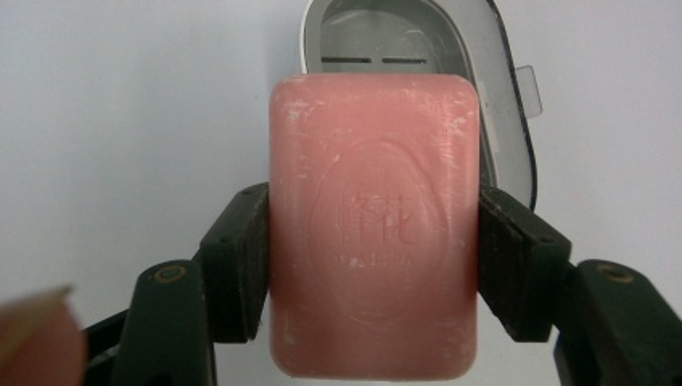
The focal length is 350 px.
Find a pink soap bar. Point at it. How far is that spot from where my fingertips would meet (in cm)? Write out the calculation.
Where the fingertips would meet: pixel (368, 213), depth ≈ 11.2 cm
Pink soap bar: pixel (375, 132), depth ≈ 7.6 cm
Forward = object depth - fingertip depth = 7.6 - 11.2 = -3.6 cm
Right of the fingertips ≈ -0.1 cm
Down from the fingertips ≈ -2.0 cm
Straight-line distance = √(forward² + right² + down²) = √((-3.6)² + (-0.1)² + (-2.0)²) = 4.1 cm
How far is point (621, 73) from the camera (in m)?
0.21
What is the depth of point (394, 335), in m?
0.08
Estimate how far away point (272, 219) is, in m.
0.08
